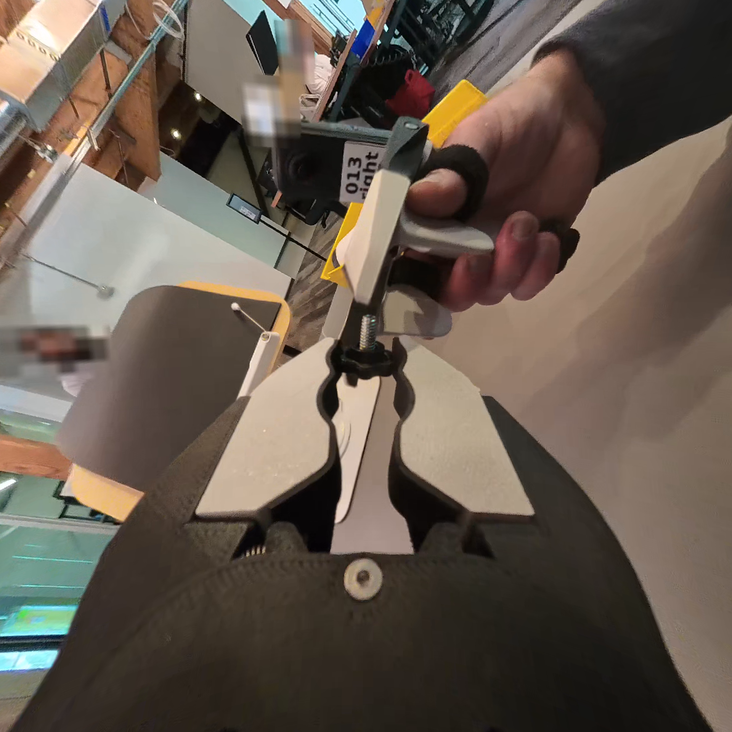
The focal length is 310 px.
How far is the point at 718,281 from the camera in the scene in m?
0.190

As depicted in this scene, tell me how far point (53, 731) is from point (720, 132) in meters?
0.404

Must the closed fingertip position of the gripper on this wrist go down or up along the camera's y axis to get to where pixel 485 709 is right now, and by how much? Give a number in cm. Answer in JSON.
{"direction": "down", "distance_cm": 5.2}

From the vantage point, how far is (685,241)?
213mm

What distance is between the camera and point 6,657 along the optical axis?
9.260 feet

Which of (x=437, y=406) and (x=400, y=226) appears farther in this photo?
(x=400, y=226)

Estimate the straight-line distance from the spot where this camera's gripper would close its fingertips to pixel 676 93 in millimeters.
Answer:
215

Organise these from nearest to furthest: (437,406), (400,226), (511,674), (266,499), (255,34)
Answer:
(511,674)
(266,499)
(437,406)
(400,226)
(255,34)

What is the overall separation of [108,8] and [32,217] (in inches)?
84.59

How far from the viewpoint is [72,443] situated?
0.442m

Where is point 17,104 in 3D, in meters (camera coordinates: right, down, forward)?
(-2.606, -1.957, 2.296)

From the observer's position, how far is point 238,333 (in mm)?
437

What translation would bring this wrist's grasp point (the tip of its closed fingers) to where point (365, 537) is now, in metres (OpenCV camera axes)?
(-0.001, 0.215, 0.224)

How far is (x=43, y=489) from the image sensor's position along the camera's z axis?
4362 mm

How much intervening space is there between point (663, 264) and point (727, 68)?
104 mm

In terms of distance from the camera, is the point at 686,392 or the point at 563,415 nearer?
the point at 686,392

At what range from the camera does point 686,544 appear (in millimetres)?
161

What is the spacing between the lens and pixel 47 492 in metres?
4.383

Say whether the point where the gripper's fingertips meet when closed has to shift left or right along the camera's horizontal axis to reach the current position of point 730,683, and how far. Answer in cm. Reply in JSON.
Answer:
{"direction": "right", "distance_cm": 16.1}

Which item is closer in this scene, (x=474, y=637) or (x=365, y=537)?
(x=474, y=637)

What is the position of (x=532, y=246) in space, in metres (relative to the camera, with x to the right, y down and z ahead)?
(0.089, -0.064, 0.164)

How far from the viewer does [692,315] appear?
0.638 ft

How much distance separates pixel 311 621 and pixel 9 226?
4.759 metres

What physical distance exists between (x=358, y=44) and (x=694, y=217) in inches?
134.80

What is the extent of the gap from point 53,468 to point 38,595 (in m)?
3.648

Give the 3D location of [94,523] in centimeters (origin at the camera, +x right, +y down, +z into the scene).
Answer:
(-293.2, 169.8, 331.5)

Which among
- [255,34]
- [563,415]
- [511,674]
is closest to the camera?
[511,674]
